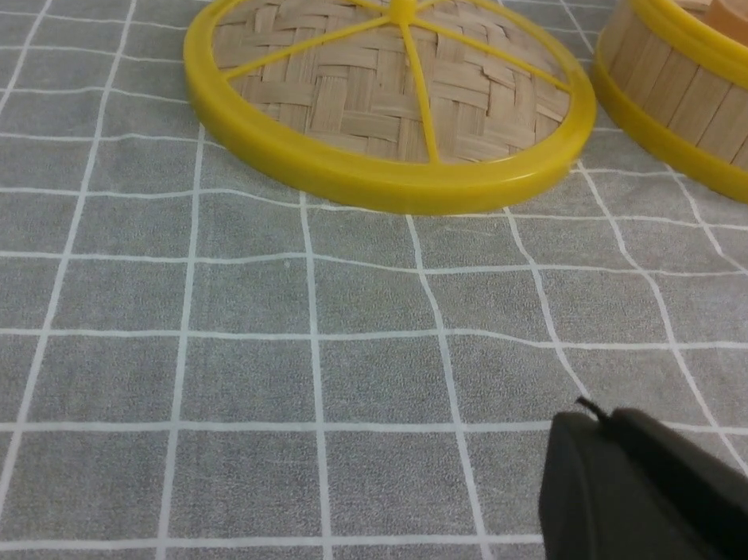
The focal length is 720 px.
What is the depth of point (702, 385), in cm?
26.8
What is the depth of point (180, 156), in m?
0.33
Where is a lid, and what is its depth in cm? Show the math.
Pixel: (405, 76)
Edge pixels: (192, 100), (593, 100)
Span in pixels = 593 - 192 = 401 px
Physical span ≈ 20.9 cm
Distance = focal length × physical span / span in pixels = 720 × 20.9 / 401 = 37.5 cm
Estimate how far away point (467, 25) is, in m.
0.39
